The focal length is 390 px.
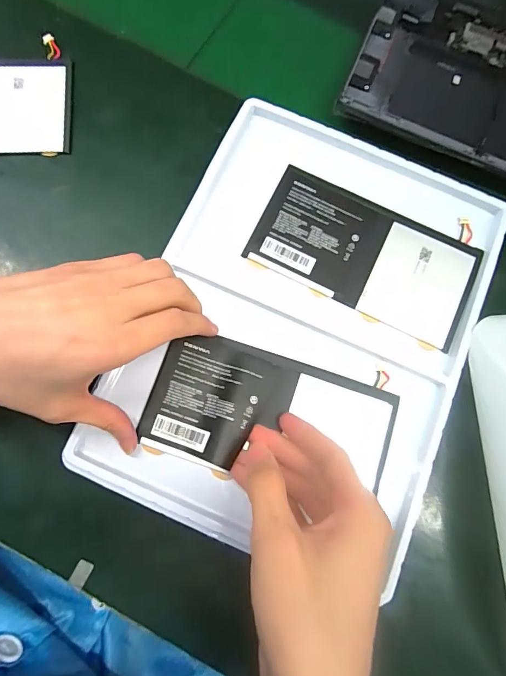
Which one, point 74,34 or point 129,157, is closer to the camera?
point 129,157

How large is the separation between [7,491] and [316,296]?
10.18 inches

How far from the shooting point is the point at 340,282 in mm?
308

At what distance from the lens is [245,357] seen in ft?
0.942

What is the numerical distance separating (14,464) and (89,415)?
77 mm

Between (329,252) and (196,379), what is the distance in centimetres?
14.4

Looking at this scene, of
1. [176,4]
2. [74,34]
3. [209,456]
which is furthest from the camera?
[176,4]

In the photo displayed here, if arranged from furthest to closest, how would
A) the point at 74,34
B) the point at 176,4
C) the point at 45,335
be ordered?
1. the point at 176,4
2. the point at 74,34
3. the point at 45,335

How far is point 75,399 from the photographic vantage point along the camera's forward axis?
0.761 feet

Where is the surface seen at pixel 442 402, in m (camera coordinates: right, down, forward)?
(0.138, 0.047, 0.292)

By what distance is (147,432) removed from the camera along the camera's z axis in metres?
0.273

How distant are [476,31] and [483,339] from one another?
0.972 ft

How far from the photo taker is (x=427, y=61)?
360mm

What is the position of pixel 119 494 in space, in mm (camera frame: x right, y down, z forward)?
(-93, 108, 268)

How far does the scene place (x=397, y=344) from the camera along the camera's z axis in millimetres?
302

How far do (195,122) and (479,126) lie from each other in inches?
9.52

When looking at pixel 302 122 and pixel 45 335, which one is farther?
pixel 302 122

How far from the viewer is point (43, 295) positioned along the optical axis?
8.19 inches

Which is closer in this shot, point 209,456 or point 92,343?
point 92,343

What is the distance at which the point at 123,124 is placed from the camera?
1.048 ft

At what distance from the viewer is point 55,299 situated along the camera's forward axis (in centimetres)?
20.8

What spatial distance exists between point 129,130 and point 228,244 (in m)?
0.127

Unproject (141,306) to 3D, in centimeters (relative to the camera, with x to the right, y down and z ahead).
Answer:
(-6.4, -1.8, 22.5)
